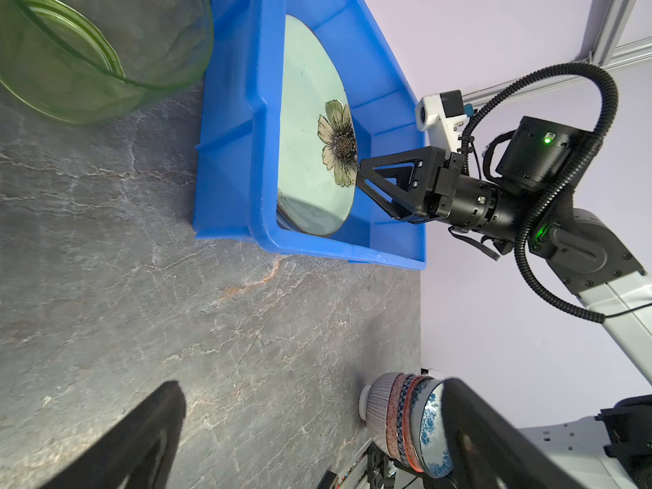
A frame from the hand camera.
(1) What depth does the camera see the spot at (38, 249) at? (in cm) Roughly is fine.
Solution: 14 cm
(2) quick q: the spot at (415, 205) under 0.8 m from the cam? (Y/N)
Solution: Y
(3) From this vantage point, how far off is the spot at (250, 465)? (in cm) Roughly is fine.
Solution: 26 cm
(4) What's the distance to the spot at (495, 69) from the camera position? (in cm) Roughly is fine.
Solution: 71 cm
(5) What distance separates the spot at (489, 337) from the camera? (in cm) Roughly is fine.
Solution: 73 cm
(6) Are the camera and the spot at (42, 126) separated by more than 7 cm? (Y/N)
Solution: Y
